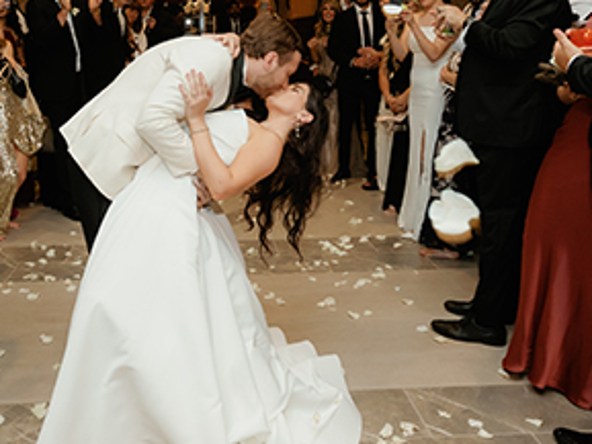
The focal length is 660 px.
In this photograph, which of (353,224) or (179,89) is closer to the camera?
(179,89)

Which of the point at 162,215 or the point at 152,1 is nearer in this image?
the point at 162,215

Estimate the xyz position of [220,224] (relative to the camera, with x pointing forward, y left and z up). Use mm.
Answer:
(2311, 272, -6)

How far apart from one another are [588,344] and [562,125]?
885 mm

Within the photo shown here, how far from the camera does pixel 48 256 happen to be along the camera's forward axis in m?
4.39

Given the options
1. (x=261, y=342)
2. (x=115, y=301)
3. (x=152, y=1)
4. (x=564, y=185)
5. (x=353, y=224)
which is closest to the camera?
(x=115, y=301)

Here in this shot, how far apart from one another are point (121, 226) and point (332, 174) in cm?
498

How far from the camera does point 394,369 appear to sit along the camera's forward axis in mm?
3047

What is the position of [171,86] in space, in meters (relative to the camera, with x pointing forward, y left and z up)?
(1.95, 0.38, 0.41)

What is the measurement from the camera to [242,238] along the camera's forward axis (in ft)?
16.2

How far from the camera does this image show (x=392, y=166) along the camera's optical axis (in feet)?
18.7

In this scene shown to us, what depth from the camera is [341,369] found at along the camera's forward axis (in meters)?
2.77

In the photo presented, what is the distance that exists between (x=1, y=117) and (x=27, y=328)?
70.6 inches

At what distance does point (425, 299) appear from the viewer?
3873 mm

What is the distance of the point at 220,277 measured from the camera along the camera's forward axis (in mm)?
2106

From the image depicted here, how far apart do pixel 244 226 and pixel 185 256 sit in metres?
3.14

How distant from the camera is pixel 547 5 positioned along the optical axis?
2887 mm

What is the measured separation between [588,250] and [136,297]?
179cm

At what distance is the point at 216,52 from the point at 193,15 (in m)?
7.20

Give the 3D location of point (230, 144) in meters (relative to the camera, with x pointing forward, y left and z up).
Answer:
(2.14, 0.22, 0.25)

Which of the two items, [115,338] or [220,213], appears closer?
[115,338]

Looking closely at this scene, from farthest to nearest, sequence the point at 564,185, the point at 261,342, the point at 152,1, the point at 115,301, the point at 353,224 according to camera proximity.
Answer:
the point at 152,1
the point at 353,224
the point at 564,185
the point at 261,342
the point at 115,301

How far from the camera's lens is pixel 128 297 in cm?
193
